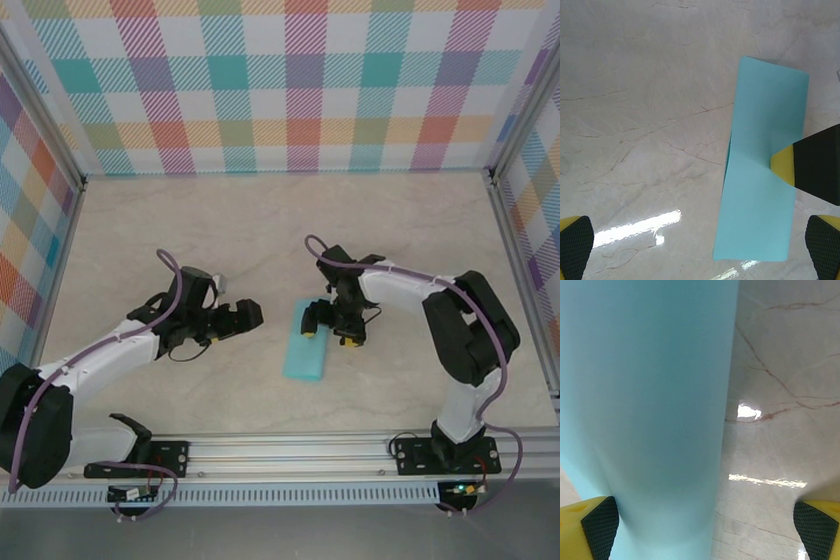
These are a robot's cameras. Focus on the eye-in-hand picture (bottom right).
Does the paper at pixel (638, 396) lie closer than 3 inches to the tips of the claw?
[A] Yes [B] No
A
